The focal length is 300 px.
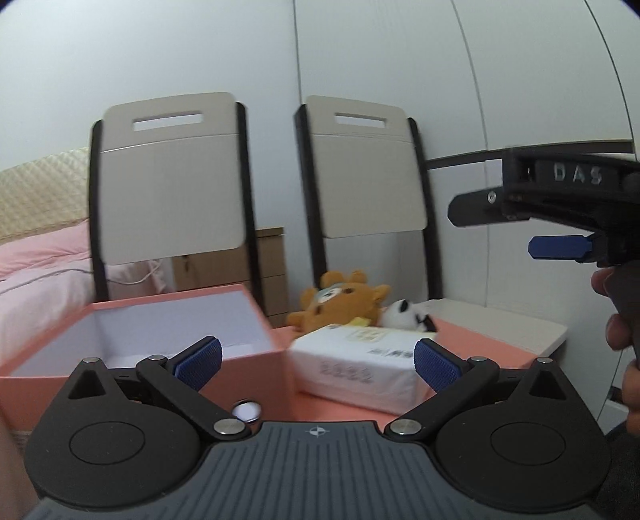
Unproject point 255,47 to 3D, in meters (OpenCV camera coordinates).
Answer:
(-0.346, -1.211, 1.299)

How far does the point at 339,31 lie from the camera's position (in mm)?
996

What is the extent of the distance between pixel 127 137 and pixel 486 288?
84.1cm

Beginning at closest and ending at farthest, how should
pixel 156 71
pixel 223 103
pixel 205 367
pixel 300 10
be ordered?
pixel 205 367 → pixel 223 103 → pixel 156 71 → pixel 300 10

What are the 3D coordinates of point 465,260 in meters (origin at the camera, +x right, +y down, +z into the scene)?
(0.357, -0.018, 0.666)

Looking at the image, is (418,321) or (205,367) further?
(418,321)

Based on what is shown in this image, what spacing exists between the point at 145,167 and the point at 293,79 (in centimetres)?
126.1

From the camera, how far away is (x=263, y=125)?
1383 mm

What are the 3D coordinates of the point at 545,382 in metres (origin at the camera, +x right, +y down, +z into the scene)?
(0.075, 0.037, 0.072)

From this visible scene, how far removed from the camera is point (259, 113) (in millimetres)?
1367

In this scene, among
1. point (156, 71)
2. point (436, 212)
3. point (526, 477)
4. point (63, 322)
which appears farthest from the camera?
point (156, 71)

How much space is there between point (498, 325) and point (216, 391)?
0.518m

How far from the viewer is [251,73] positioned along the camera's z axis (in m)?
1.317

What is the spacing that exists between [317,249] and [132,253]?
37.0 centimetres

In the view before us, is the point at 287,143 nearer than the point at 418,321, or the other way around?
the point at 418,321

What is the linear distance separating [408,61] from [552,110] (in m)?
0.486

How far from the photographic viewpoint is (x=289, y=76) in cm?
139.8

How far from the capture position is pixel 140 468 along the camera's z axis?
0.040m

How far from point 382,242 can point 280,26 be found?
4.726 feet

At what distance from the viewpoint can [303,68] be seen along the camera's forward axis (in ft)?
4.487

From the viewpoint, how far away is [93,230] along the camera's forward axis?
1.488 feet

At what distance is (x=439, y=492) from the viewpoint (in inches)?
1.51

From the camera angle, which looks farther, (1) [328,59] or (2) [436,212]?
(1) [328,59]
